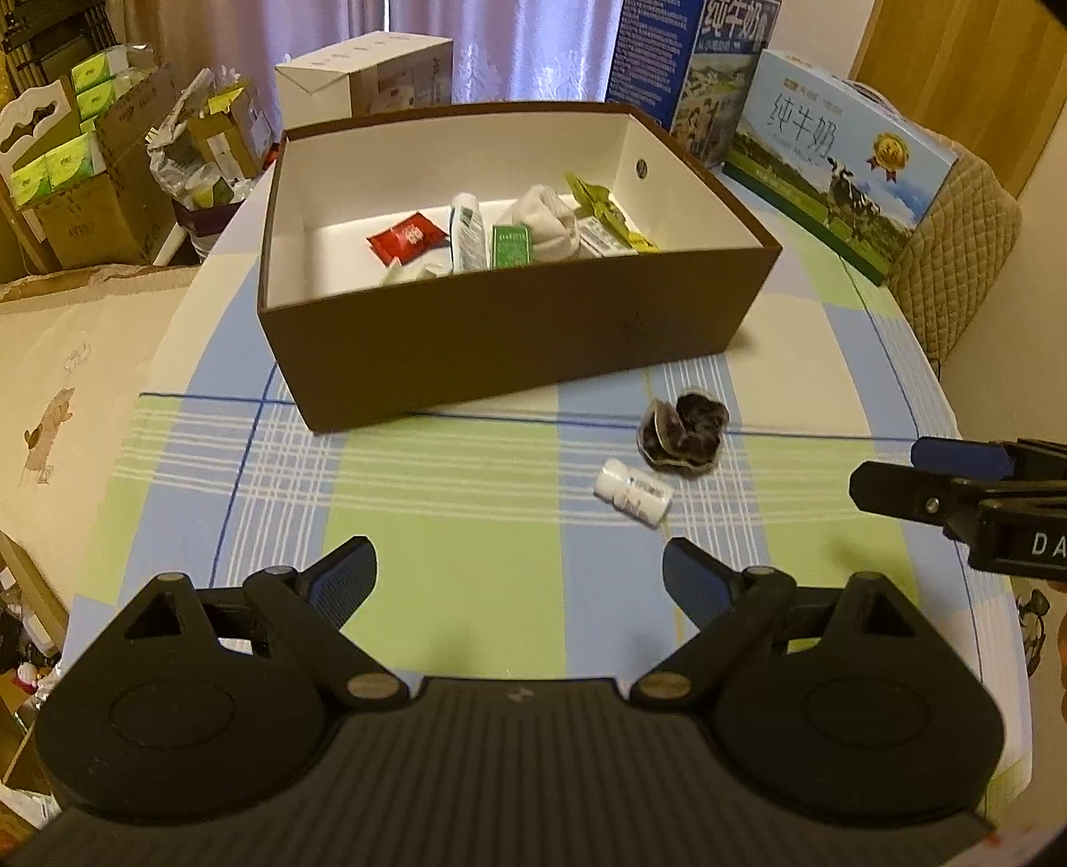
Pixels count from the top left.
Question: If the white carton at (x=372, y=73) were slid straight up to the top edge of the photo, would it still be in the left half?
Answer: Yes

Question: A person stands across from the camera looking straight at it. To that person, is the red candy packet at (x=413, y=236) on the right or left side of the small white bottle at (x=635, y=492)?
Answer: Right

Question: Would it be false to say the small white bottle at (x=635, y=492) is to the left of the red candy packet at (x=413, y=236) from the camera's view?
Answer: Yes

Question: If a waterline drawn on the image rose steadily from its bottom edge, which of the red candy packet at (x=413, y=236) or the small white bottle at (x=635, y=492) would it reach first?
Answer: The small white bottle

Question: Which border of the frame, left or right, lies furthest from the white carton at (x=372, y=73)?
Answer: Right

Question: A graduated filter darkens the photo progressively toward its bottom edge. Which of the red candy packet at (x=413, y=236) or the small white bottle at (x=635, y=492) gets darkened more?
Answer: The small white bottle

